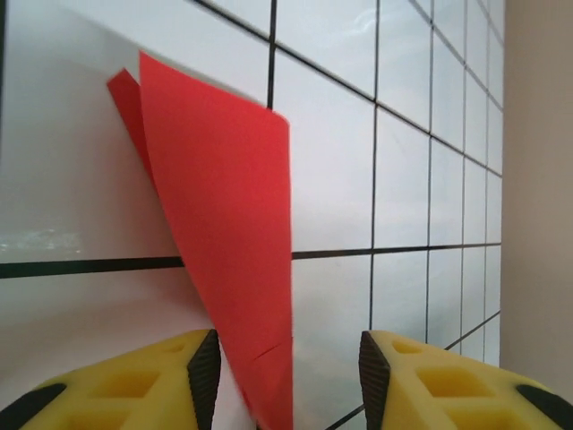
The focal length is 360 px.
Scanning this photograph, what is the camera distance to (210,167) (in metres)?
0.138

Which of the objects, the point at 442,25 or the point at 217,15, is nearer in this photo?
the point at 217,15

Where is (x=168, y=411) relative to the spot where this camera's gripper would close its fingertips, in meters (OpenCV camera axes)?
(-0.021, -0.001, -0.034)

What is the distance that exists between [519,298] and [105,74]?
2.133 ft

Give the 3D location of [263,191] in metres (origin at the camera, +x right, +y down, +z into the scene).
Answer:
(-0.009, -0.012, 0.159)

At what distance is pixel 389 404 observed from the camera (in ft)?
0.228

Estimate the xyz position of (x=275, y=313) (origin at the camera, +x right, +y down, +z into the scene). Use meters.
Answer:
(-0.004, 0.045, 0.165)

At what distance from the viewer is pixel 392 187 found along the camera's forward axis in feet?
0.843

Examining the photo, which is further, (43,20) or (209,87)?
(209,87)

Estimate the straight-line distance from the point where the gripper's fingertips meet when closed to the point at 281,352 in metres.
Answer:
0.080

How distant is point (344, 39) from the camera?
0.689 feet

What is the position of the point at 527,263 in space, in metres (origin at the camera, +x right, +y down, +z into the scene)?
(0.388, 0.074, 0.560)

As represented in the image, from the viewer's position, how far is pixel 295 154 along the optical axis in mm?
177

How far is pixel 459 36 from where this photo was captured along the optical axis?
376mm

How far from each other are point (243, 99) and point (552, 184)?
591 millimetres

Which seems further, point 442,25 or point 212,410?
point 442,25

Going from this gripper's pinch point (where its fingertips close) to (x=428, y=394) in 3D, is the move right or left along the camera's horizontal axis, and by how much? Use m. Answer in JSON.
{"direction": "right", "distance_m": 0.024}

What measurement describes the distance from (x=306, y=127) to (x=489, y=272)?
409mm

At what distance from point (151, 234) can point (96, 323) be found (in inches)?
1.29

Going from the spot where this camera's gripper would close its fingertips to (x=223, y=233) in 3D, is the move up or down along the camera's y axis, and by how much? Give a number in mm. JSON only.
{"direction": "up", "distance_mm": 28}

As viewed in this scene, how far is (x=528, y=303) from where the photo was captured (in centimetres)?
55.5

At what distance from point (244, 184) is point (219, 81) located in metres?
0.043

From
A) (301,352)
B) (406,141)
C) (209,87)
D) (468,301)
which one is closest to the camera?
(209,87)

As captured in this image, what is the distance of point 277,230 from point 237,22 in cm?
9.2

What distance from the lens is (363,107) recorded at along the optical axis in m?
0.227

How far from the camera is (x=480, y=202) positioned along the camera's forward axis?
0.437m

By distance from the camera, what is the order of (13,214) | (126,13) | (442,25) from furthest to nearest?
(442,25) > (126,13) > (13,214)
